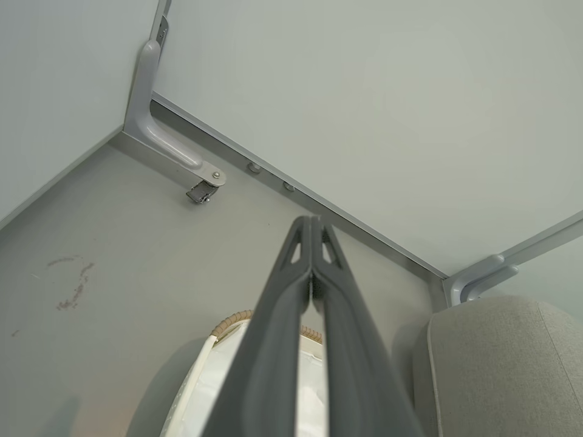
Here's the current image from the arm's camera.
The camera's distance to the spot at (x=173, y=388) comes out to 43.5 centimeters.
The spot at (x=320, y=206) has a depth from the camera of 83.7 centimeters.
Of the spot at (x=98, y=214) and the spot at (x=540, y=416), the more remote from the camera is the spot at (x=98, y=214).
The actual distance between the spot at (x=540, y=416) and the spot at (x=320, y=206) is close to 60.8 centimeters.
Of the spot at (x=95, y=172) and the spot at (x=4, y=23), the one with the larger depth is the spot at (x=95, y=172).
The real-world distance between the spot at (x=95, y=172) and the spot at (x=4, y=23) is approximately 36.4 centimeters.
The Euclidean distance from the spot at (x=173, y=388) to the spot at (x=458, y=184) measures 66.7 centimeters.
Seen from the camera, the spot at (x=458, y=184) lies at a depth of 64.3 centimeters.
